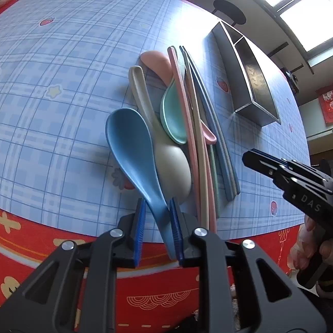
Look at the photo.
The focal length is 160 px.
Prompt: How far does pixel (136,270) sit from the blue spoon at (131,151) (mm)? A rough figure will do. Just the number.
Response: 113

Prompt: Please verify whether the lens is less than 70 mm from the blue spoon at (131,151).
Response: No.

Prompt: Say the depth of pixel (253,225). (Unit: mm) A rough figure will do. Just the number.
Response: 203

